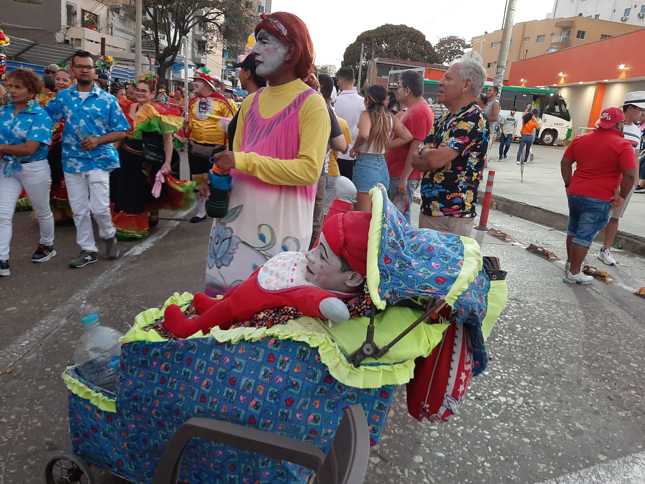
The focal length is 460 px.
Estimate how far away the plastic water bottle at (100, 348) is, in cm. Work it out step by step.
Edge pixels: (97, 314), (88, 381)
Physical size ≈ 28.7 cm
Size in the image = sqrt((97 - 88)^2 + (381 - 314)^2) = 68 px
Depth = focal length * physical size / size in the image = 460 * 28.7 / 68 = 194.1 cm
